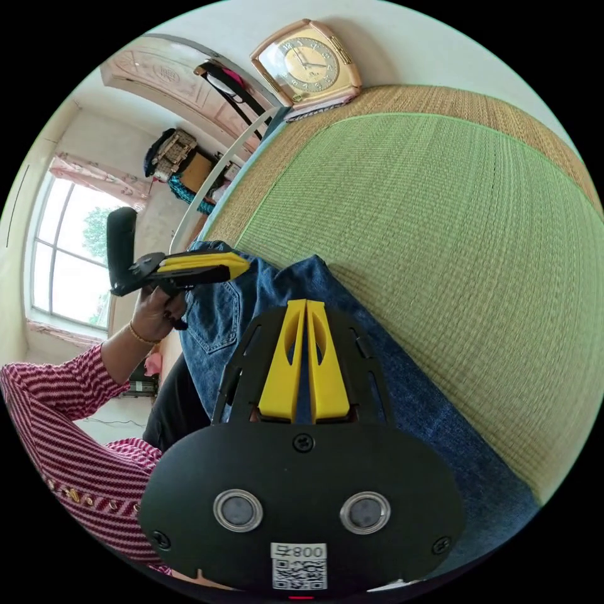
The estimated distance from the surface at (387,335) to the surface at (206,374) is 0.352 metres.
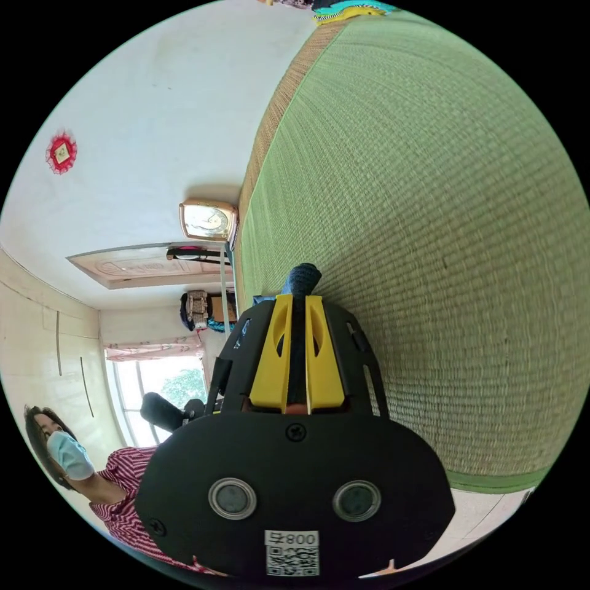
The estimated distance from the surface at (214,251) to the surface at (206,312) is 1.426 metres.
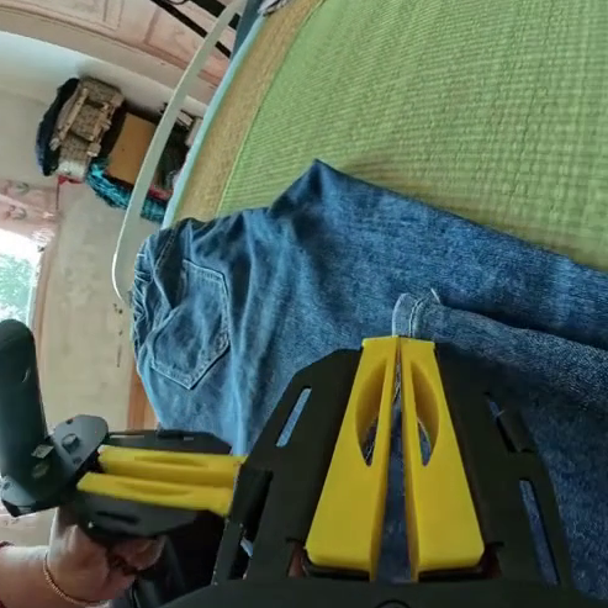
The estimated distance from the surface at (451,304) to the surface at (598,260) is 0.092 metres.
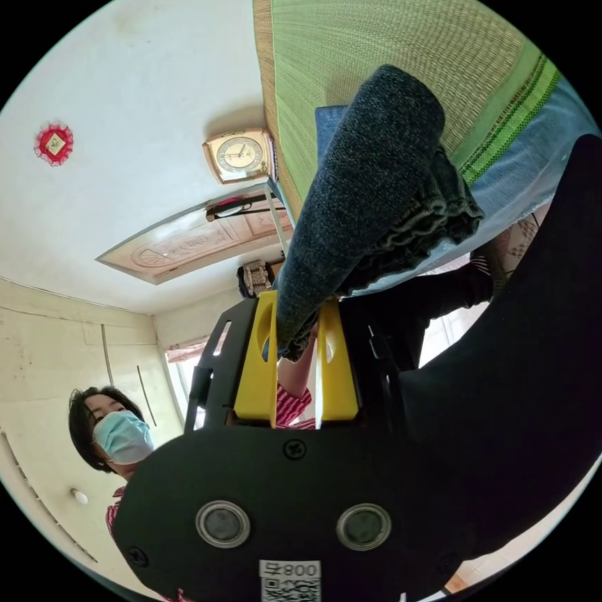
The estimated distance from the surface at (186,326) to the surface at (153,250) is 2.217 metres.
